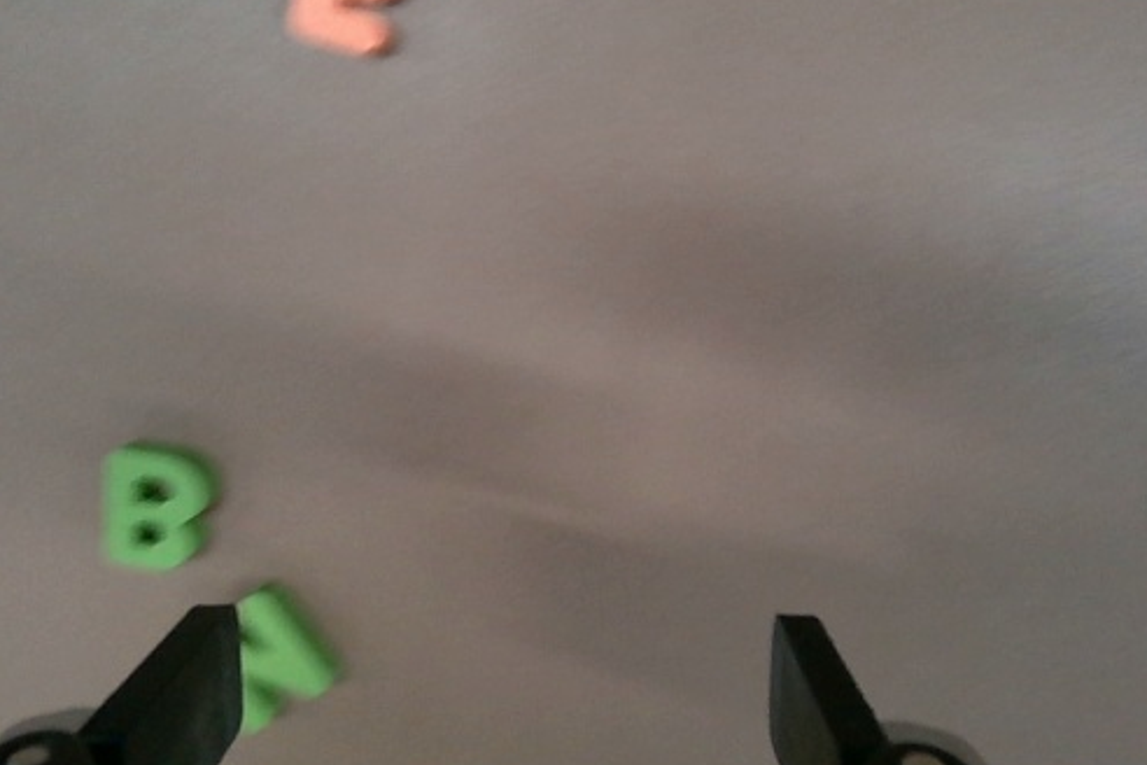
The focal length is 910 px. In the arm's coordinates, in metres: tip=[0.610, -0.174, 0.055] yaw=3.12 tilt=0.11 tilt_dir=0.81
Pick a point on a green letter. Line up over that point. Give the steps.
Green letter: at (155, 490)
Going straight down, the gripper lands at: (540, 525)
Gap right in the image ≈ -0.100 m
Gap up in the image ≈ 0.008 m
Image right, in the arm's axes = (cos(yaw), sin(yaw)) = (cos(3.12), sin(3.12)) = (-1.000, 0.022)
Image up, in the arm's axes = (-sin(yaw), cos(yaw)) = (-0.022, -1.000)
Move = gap right * image right + gap up * image up = -0.100 * (-1.000, 0.022) + 0.008 * (-0.022, -1.000) = (0.100, -0.010) m
New position = tip + move = (0.610, -0.174) + (0.100, -0.010) = (0.710, -0.184) m
Distance to move = sqrt(0.100^2 + (-0.010)^2) = 0.100 m
Lined up already (within 0.02 m)? 0.100 >= 0.02, so no
